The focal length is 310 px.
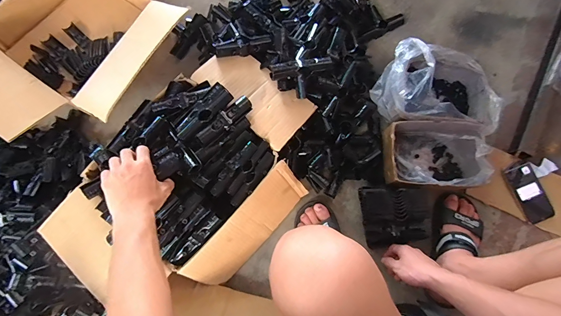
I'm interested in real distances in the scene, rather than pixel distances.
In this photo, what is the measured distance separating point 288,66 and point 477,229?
552mm

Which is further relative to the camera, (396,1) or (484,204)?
(396,1)

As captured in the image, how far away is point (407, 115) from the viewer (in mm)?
703

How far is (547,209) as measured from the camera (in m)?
0.723

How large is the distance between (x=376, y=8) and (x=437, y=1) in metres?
0.198

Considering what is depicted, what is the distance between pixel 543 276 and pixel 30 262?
3.110 feet

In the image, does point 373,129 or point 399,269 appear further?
point 373,129

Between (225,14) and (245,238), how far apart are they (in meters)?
0.571

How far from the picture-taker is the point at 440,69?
75.1 cm

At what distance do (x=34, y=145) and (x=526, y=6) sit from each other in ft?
4.549

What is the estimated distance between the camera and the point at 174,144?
1.985ft

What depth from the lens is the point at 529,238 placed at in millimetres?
732

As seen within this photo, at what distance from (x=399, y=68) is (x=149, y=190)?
586mm

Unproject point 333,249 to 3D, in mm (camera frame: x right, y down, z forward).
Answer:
(54, 92, 312)

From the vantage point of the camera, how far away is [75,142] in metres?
0.734

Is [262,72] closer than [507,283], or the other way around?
[507,283]

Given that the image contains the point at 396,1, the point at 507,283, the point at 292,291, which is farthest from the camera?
the point at 396,1

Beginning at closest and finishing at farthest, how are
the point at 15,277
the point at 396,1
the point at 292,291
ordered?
1. the point at 292,291
2. the point at 15,277
3. the point at 396,1

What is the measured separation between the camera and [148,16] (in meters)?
0.690

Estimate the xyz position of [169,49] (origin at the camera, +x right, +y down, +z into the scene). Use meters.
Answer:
(-0.305, -0.296, 0.828)

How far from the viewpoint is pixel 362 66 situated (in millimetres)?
701

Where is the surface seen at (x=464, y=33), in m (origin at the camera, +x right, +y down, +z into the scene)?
(0.515, -0.347, 0.849)

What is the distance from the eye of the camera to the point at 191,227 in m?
0.606
